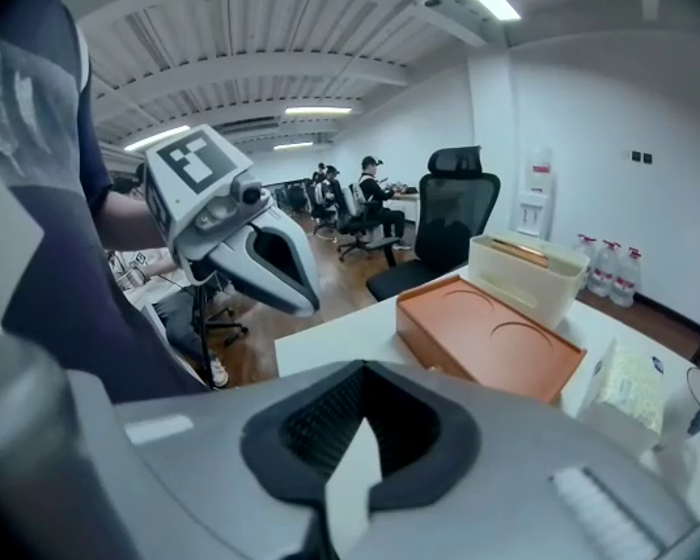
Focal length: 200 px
In this picture, how far from the camera is the spot at (318, 347)? In millimetres, please. No need to be exact. Number only. 356
The spot at (394, 229) is how far from the camera? In millimetres, please. No need to be exact. Number only. 2692
What's the distance to the spot at (463, 232) from the camera position? In millimetres, please. No need to be exact. Number only. 969
Between the spot at (520, 380) and the spot at (340, 249), which is nearer the lens? spot at (520, 380)
What's the straight distance from the spot at (318, 347) over to the spot at (340, 249)? In millimetres, please. No need to be exact. Number only. 2767
Compared with the spot at (211, 312), is the spot at (421, 203) farther from the camera? no
